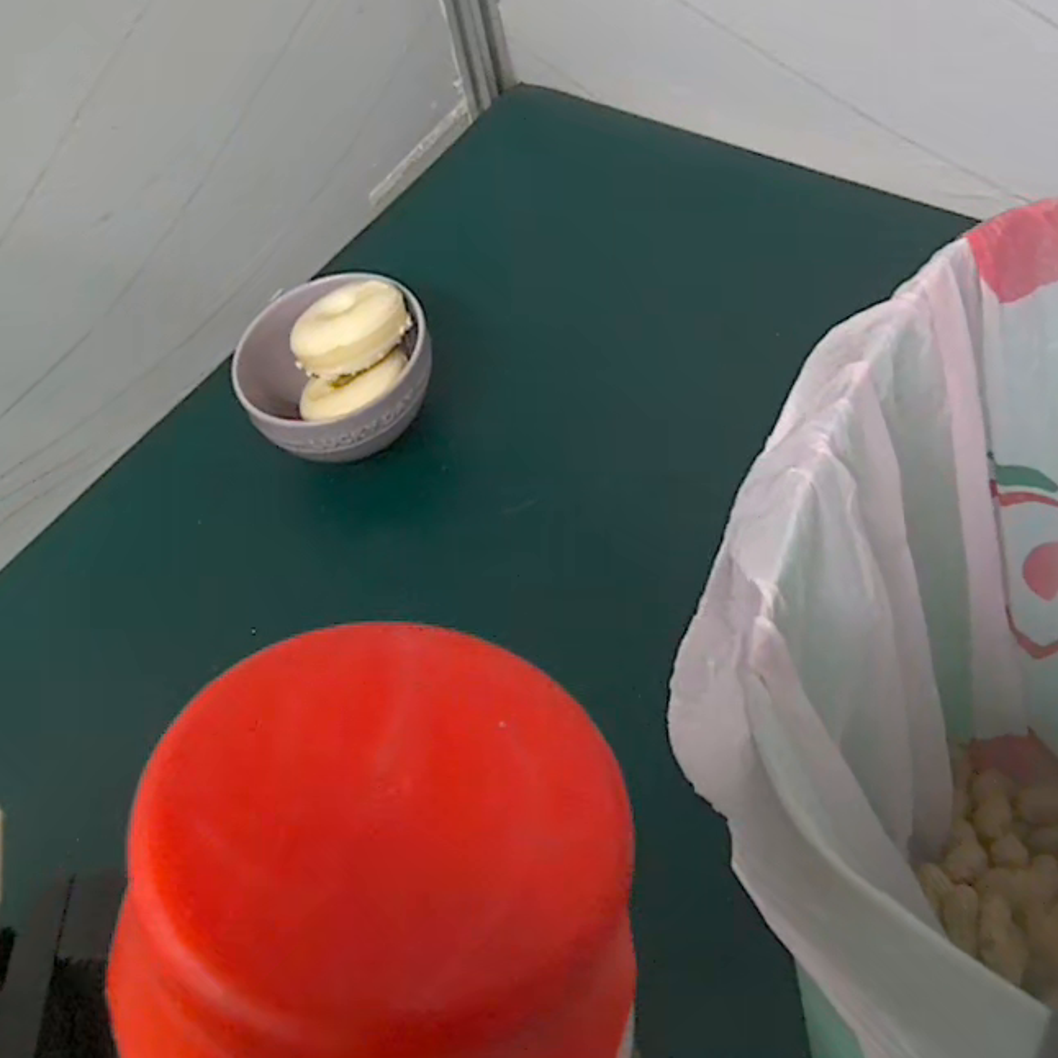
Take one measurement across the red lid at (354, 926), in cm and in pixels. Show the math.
Actual size ≈ 6.1 cm
Endpoints: (128, 894), (632, 967)
Apparent size = √((632 - 128)² + (967 - 894)²) = 509 px
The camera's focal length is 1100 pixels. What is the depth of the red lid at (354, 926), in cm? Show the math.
Distance = focal length · actual size / apparent size = 1100 · 6.1 / 509 = 13.2 cm
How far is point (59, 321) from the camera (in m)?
0.717
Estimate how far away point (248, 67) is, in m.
0.765
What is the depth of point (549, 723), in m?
0.146
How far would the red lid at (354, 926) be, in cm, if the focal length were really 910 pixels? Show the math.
Distance = focal length · actual size / apparent size = 910 · 6.1 / 509 = 10.9 cm
